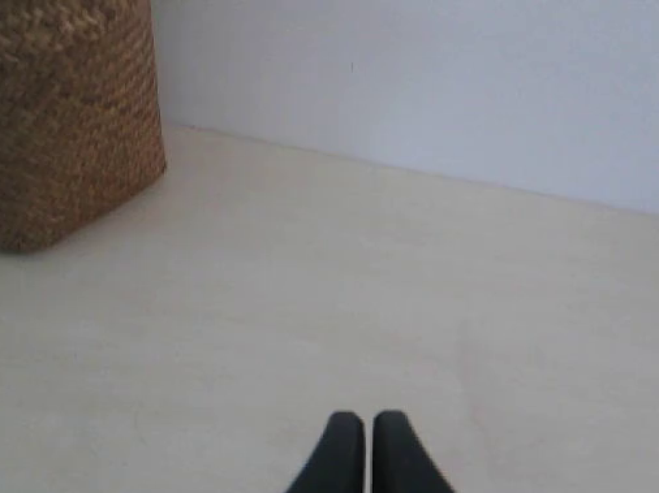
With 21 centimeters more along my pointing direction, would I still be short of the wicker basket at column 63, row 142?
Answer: Yes.
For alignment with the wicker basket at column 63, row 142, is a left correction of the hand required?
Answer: Yes.
